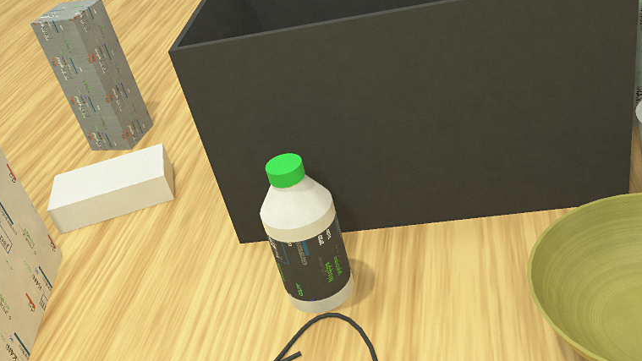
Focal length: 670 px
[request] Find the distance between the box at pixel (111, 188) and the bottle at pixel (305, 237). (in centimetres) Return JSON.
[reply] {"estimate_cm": 32.8}
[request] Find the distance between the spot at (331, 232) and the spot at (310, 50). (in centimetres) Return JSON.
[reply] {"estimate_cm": 15.4}
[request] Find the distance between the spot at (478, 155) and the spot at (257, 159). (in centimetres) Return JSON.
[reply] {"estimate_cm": 20.4}
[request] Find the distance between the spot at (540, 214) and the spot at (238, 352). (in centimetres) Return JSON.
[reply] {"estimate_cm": 30.8}
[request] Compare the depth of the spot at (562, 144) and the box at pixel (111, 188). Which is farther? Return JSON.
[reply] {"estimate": "box at pixel (111, 188)"}
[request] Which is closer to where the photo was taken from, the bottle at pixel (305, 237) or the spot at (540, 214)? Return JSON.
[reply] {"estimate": "bottle at pixel (305, 237)"}
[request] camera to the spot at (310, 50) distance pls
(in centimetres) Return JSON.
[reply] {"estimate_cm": 56.3}
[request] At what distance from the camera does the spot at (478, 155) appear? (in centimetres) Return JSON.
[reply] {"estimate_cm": 60.8}
